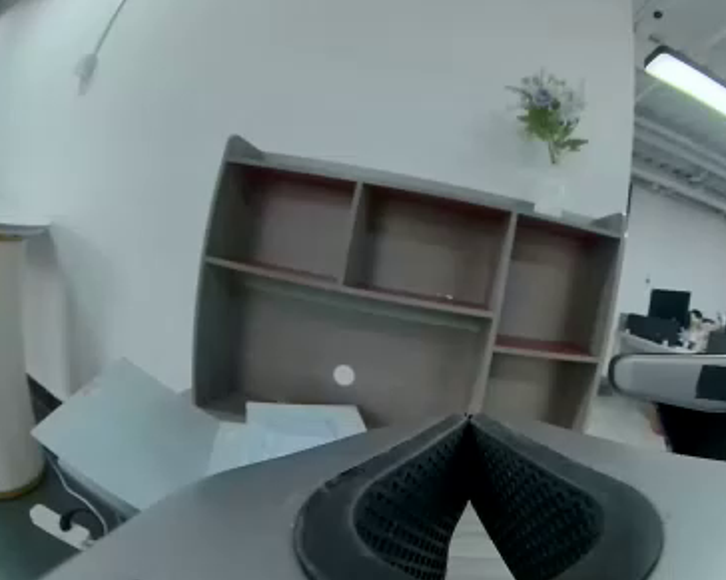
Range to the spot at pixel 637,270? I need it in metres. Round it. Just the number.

2.59

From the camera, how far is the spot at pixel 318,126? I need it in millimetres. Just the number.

715

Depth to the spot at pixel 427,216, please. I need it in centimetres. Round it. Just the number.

67

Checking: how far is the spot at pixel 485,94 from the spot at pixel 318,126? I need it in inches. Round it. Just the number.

17

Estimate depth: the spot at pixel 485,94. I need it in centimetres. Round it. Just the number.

62

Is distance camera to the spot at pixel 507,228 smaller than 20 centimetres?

no

